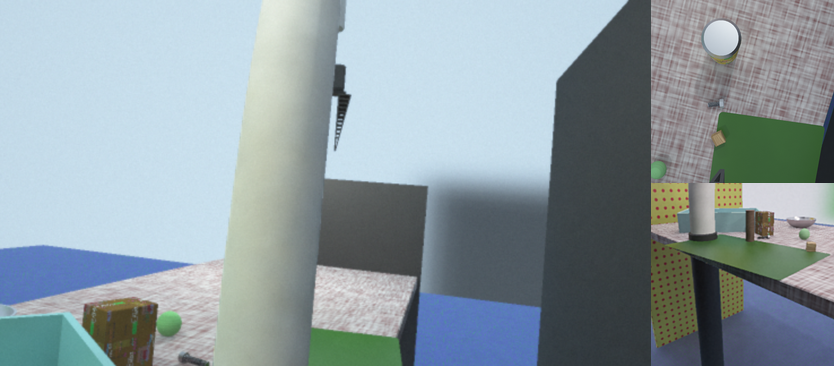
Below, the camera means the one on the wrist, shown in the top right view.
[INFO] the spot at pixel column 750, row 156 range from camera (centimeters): 42.2
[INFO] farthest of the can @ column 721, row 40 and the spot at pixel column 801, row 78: spot at pixel column 801, row 78
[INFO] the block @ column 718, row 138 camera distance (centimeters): 39.4
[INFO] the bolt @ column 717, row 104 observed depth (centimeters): 39.8
